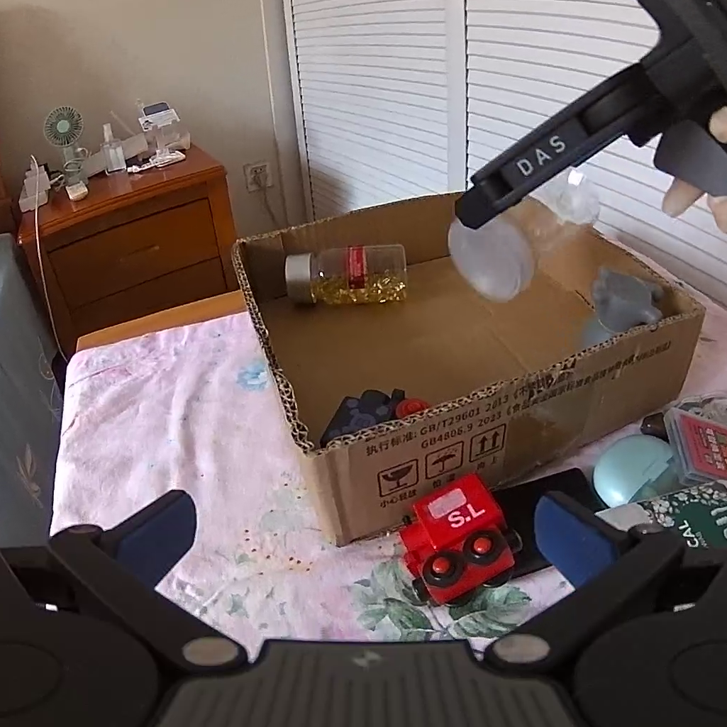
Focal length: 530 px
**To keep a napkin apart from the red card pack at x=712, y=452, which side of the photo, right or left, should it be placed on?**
left

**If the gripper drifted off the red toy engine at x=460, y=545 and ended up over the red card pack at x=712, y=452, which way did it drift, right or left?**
right

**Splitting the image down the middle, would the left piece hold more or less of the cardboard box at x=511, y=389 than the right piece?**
less

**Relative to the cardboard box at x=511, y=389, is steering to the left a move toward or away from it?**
away from

